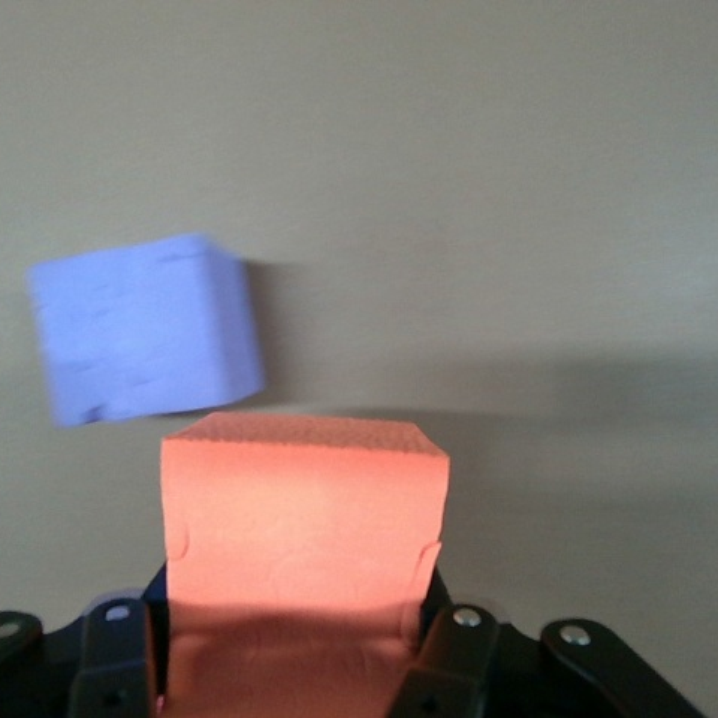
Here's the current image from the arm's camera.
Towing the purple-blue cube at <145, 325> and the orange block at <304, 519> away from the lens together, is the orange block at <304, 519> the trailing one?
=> yes
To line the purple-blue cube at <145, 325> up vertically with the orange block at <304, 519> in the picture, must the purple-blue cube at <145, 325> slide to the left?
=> no
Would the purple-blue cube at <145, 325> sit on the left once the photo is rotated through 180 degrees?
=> no
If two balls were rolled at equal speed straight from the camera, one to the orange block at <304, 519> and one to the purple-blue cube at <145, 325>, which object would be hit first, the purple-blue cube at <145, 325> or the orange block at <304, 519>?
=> the orange block
